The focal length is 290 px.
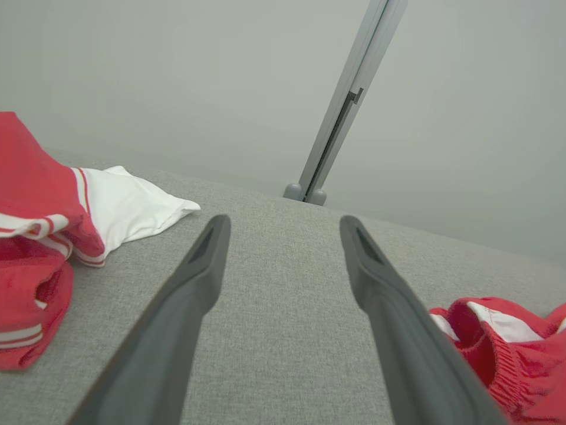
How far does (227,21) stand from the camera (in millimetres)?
525

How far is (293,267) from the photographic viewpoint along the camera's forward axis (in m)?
0.29

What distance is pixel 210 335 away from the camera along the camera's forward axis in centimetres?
21.4

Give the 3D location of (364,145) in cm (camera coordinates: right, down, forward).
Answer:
(19.6, -16.0, 67.8)

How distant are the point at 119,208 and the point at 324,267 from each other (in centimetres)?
21.4

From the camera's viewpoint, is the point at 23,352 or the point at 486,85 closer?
the point at 23,352

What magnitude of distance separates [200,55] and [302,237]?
0.44 meters

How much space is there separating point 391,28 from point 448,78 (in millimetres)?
168

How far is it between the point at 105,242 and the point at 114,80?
481 millimetres

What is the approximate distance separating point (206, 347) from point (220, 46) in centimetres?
54.4

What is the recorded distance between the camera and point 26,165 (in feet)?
0.69

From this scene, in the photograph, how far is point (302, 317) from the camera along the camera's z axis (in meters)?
0.25

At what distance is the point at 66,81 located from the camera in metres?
0.57

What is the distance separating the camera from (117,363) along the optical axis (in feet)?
0.20

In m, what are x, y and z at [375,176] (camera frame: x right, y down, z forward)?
(0.238, -0.092, 0.726)

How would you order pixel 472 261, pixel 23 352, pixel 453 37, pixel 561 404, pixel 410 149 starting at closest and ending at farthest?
pixel 23 352
pixel 561 404
pixel 472 261
pixel 453 37
pixel 410 149

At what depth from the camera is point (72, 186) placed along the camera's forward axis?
9.92 inches

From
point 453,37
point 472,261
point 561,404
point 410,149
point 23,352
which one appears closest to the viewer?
point 23,352

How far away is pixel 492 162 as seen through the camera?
707mm

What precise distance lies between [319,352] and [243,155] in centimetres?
52.9

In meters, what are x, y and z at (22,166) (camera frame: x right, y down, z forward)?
(-0.188, -0.033, 0.207)

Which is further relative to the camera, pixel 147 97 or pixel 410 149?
pixel 410 149

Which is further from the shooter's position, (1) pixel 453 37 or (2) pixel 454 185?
(2) pixel 454 185
